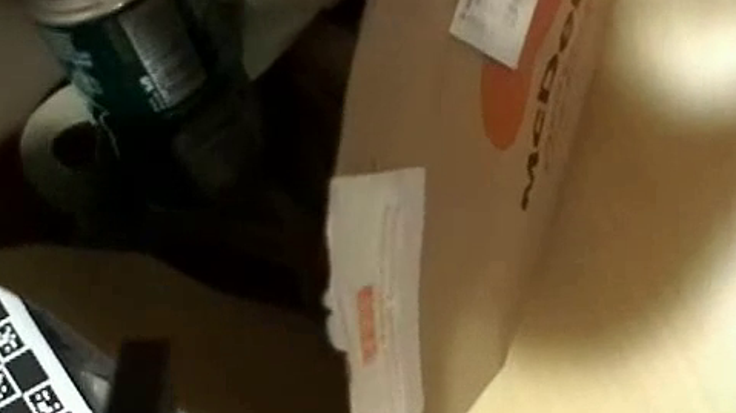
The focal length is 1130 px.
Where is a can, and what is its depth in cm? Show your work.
Pixel: (122, 6)
Edges: (77, 89), (212, 26)
Size in pixels = sqrt((212 - 77)**2 + (89 - 26)**2) = 149 px
Real size ~ 4.9 cm
Distance from the camera = focal length * real size / size in pixels = 1130 * 4.9 / 149 = 37.2 cm
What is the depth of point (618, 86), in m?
0.566
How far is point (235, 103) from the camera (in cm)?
39.0
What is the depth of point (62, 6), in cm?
34.7
